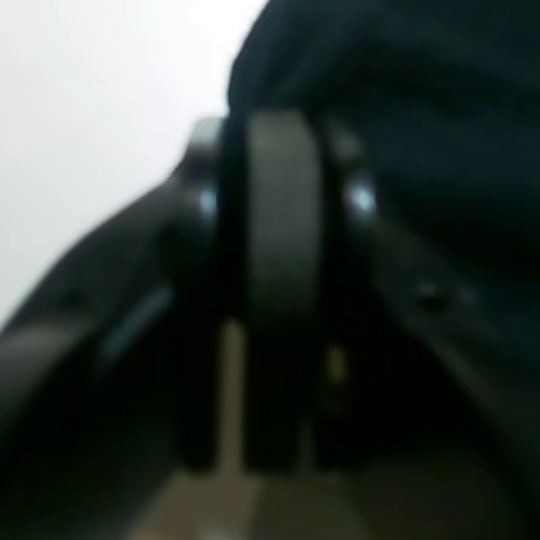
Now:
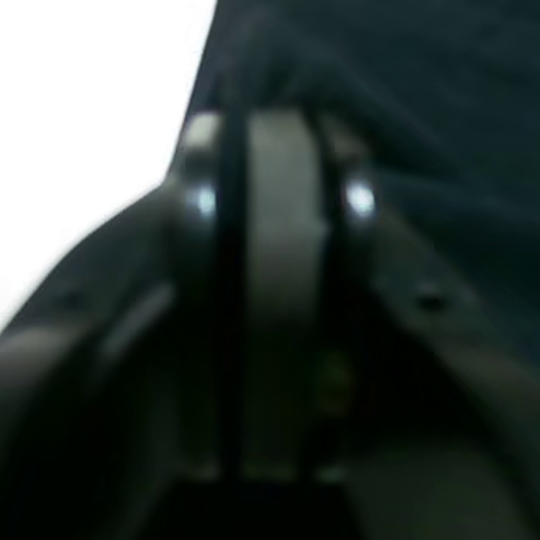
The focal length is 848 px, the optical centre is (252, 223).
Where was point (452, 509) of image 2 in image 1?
on the gripper
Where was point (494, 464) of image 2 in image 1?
on the gripper
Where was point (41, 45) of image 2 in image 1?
out of view
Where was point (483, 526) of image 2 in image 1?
on the gripper
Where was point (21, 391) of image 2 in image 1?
on the gripper
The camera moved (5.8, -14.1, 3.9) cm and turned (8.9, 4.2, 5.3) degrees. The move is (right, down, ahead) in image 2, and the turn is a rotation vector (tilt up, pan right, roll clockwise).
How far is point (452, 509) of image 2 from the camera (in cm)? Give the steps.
Match in image 1: it moves with the camera, so can't triangulate
Depth ≈ 7.5 cm
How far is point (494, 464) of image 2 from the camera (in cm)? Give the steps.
Match in image 1: it moves with the camera, so can't triangulate
Depth ≈ 6.7 cm
